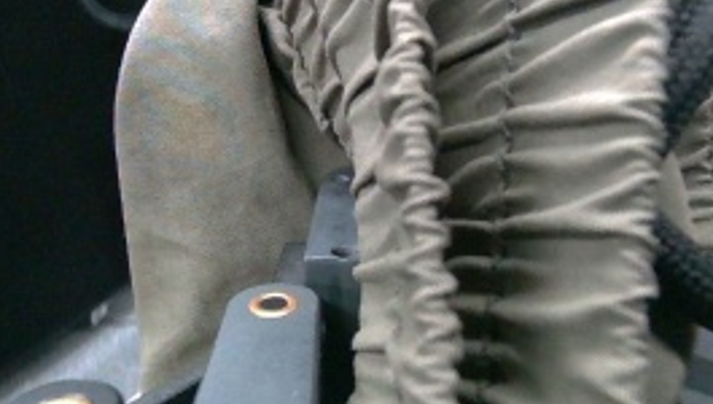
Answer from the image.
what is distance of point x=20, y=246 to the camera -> Estimated at 1397 mm.
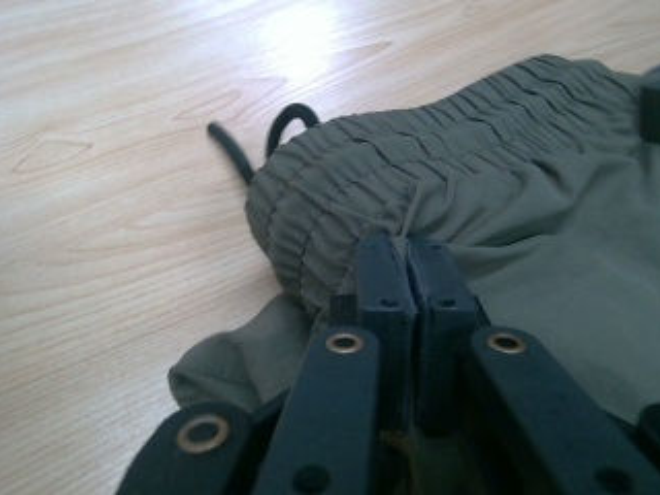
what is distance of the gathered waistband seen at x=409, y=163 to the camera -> Estimated at 142 mm.
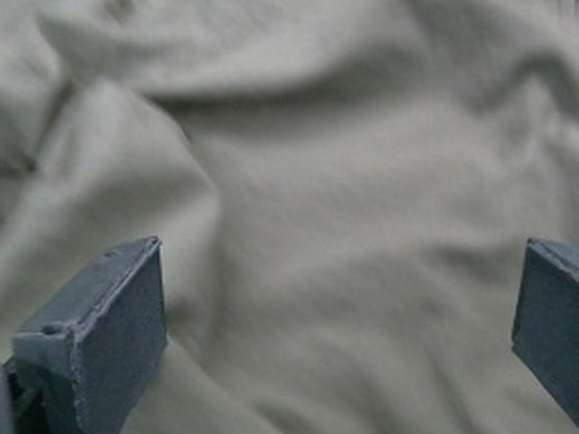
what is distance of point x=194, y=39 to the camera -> Estimated at 254 mm.
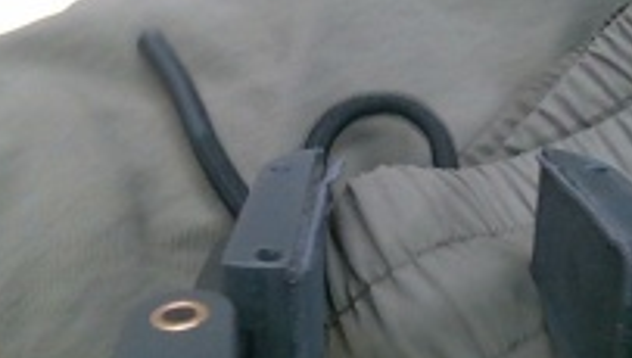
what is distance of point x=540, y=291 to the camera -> Estimated at 101 mm.
